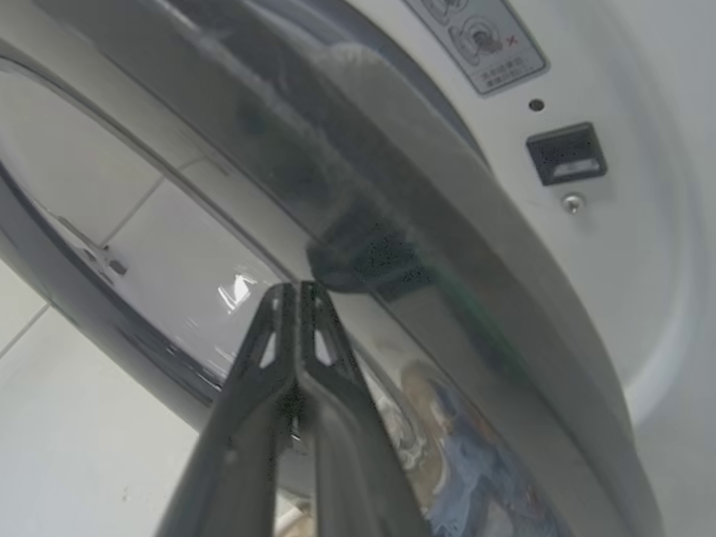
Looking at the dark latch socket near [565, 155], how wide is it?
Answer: 2.2 cm
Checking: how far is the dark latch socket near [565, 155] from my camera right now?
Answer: 17.5 cm
